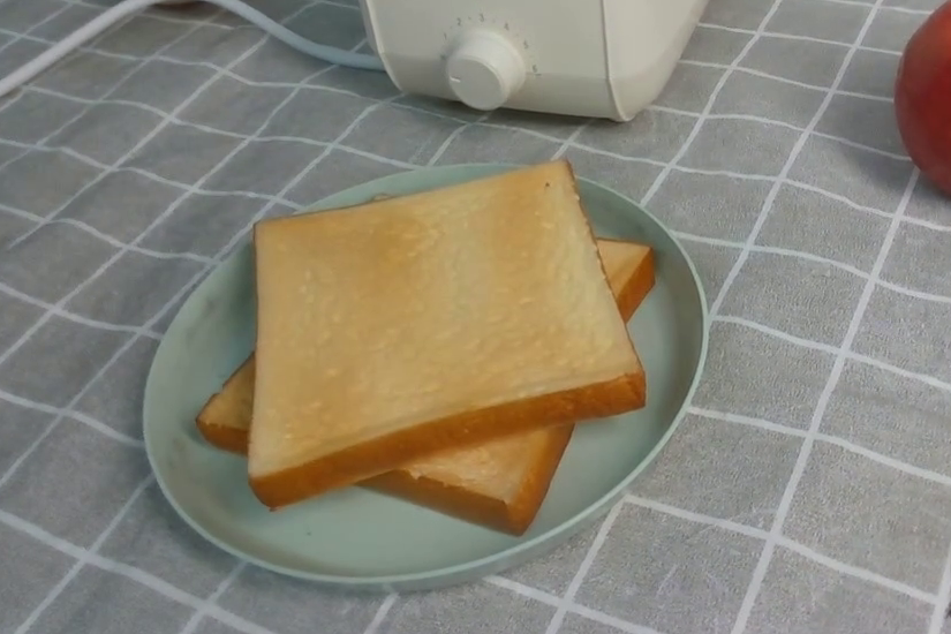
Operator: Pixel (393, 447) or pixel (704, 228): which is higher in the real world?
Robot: pixel (393, 447)
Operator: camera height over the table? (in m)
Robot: 0.268 m
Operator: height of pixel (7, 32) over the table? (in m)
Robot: 0.000 m
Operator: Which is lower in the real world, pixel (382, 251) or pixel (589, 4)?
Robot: pixel (382, 251)
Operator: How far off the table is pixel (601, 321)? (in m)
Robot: 0.036 m
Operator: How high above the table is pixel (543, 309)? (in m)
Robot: 0.037 m
